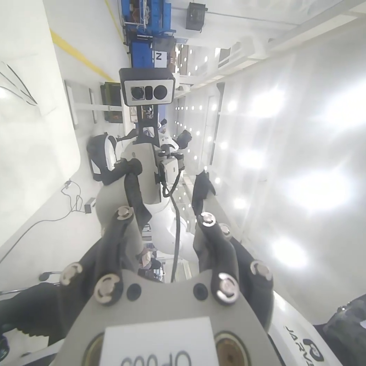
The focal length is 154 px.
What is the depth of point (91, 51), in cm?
240.7
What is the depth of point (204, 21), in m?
4.71
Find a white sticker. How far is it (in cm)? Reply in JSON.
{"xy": [156, 341], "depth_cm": 4.6}
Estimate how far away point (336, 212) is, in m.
3.52
